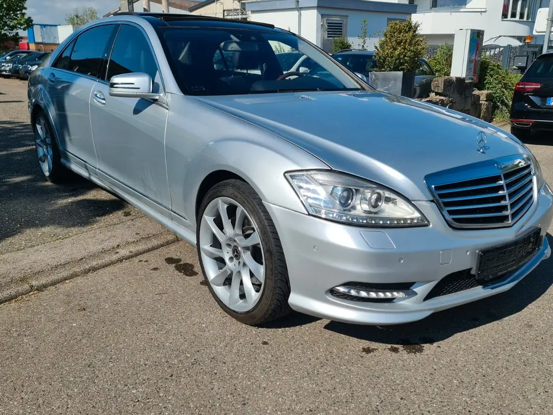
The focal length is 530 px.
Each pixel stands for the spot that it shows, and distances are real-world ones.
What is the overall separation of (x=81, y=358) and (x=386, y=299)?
1.55 meters

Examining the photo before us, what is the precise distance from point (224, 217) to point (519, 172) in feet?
5.55

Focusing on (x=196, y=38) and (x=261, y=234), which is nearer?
(x=261, y=234)

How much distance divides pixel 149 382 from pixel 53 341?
2.26 ft

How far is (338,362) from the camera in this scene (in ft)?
8.85

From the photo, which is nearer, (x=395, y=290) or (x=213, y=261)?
(x=395, y=290)

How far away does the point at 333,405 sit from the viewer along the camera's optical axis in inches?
93.8

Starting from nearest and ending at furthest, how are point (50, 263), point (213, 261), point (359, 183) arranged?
point (359, 183) → point (213, 261) → point (50, 263)

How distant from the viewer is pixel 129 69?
3.95 metres

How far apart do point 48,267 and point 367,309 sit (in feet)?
7.59

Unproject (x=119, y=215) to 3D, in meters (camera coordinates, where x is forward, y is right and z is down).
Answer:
(4.78, -1.40, 0.07)

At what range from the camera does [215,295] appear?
313 centimetres

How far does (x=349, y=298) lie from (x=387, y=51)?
700 centimetres

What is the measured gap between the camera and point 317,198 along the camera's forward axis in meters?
2.46

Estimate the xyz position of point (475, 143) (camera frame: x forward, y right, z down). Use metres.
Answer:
(2.93, 1.11, -0.36)

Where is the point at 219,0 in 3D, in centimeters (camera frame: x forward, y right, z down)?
(4498, -488, -1763)

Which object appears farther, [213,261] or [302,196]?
[213,261]

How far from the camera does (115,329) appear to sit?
2.98 metres

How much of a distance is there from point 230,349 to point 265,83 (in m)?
1.89

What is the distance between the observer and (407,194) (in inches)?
96.9

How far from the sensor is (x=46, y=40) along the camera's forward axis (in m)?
47.9

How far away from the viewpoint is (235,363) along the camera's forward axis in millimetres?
2679

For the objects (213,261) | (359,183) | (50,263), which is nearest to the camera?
(359,183)
